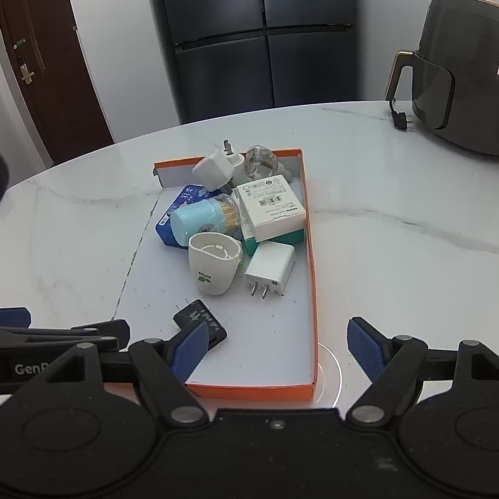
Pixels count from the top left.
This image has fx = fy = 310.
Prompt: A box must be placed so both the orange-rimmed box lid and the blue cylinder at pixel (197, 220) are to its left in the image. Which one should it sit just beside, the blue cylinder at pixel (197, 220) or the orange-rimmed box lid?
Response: The orange-rimmed box lid.

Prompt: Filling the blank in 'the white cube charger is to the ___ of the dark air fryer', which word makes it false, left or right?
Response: Right.

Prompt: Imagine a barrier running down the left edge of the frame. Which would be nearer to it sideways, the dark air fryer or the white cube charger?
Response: The white cube charger.

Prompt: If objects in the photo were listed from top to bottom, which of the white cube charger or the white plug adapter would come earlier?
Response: The white cube charger.

